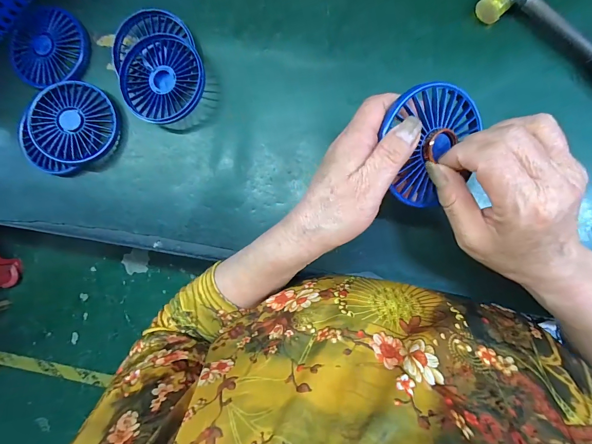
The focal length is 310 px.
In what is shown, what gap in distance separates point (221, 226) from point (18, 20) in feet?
1.080

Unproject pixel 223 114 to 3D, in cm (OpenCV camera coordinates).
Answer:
(-7.9, -11.7, 33.7)

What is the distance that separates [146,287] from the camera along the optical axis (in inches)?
42.49

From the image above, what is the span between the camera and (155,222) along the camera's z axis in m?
0.338

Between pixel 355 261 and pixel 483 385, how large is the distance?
0.145 m

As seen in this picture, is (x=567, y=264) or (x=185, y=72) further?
(x=185, y=72)

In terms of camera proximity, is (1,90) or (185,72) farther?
(1,90)

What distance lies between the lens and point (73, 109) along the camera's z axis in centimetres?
32.9

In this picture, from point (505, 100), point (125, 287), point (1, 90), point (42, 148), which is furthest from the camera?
point (125, 287)

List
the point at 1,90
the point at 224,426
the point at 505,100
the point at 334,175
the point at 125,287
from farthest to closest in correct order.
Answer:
the point at 125,287 → the point at 1,90 → the point at 505,100 → the point at 334,175 → the point at 224,426

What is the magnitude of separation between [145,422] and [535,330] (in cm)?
27.2

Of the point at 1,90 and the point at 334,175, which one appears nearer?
the point at 334,175

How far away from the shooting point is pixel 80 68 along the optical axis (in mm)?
339

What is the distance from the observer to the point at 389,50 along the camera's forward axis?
1.000 ft

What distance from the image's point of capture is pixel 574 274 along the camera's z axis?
206 mm

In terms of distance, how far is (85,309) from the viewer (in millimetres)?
1103

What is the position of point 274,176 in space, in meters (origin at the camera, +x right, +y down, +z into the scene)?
(-0.023, -0.048, 0.324)

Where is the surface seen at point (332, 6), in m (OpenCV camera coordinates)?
(0.037, -0.218, 0.313)

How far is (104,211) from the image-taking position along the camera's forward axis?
34.6 centimetres

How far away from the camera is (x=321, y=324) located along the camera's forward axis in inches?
8.64

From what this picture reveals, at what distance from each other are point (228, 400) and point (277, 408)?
28 mm

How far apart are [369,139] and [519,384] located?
173 millimetres

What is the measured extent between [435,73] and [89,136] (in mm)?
362
